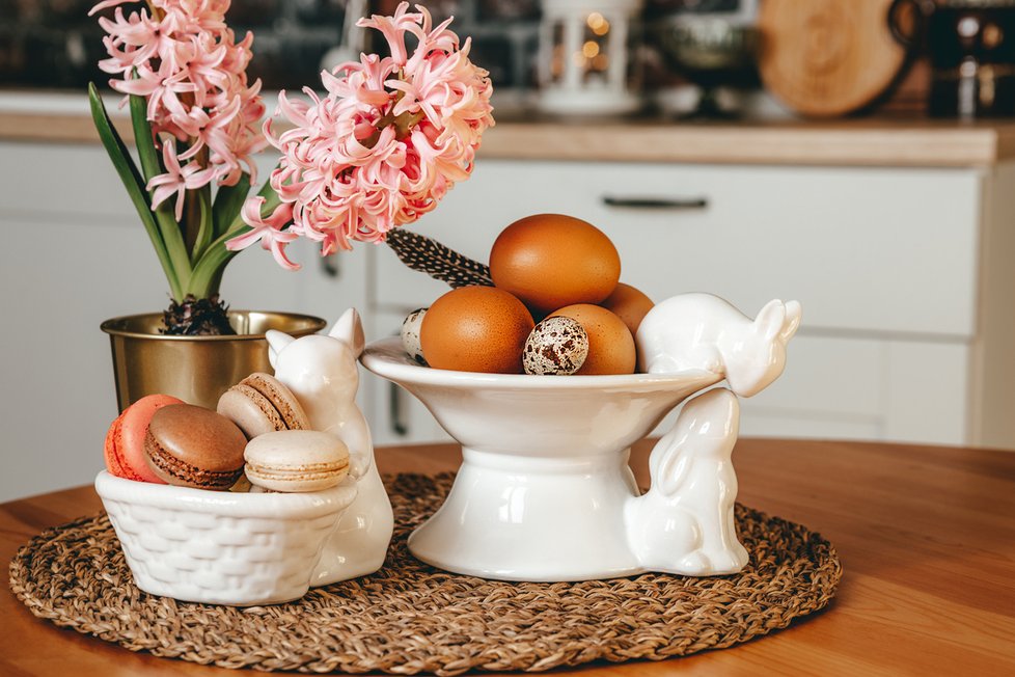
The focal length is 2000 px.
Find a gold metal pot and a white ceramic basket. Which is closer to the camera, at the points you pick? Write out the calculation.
Gold metal pot: at (194, 354), depth ≈ 96.8 cm
White ceramic basket: at (222, 539), depth ≈ 83.9 cm
Depths: 83.9 < 96.8
Closer to the camera: white ceramic basket
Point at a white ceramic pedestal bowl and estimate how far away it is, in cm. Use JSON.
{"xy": [536, 466], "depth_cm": 91.5}
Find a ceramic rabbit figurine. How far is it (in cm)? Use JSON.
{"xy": [346, 421], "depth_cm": 90.9}
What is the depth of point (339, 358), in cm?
90.9
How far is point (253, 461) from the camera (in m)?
0.836
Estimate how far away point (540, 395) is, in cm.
86.6
